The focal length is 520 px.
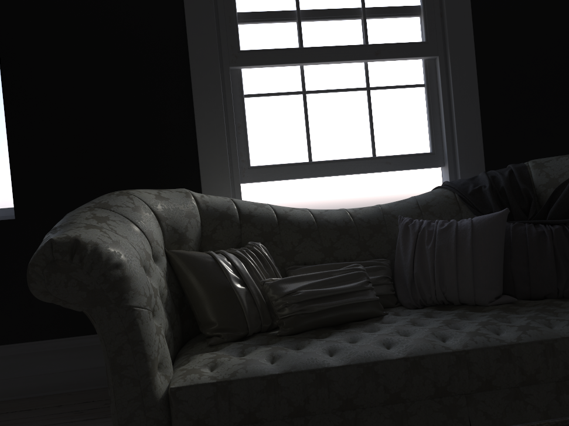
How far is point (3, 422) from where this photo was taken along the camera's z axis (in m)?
2.71

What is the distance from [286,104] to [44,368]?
87.4 inches

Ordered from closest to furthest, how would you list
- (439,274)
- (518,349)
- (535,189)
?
1. (518,349)
2. (439,274)
3. (535,189)

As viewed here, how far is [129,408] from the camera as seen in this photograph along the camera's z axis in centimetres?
162

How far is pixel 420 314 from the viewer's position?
2.28 meters

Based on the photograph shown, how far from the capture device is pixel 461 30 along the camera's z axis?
3.41m

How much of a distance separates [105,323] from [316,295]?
34.5 inches

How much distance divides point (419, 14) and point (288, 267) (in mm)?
1979

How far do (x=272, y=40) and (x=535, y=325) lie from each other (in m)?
2.29

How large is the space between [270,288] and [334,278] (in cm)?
30

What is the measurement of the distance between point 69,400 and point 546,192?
2.87 meters

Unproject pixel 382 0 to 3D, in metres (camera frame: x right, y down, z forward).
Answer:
(0.63, -1.38, 3.40)

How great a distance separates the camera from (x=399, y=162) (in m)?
3.42

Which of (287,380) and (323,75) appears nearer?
(287,380)

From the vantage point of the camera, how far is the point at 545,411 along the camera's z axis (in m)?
1.79

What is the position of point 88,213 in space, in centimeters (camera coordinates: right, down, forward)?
(-74, 0, 197)

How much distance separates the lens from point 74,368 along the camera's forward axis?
3.16 metres

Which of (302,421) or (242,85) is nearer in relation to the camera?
(302,421)

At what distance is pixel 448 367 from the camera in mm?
1762

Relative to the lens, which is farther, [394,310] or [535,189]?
[535,189]

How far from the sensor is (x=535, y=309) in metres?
2.15

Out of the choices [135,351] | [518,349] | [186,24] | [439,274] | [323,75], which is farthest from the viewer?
[323,75]

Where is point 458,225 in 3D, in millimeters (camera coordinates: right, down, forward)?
(838, 61, 2493)
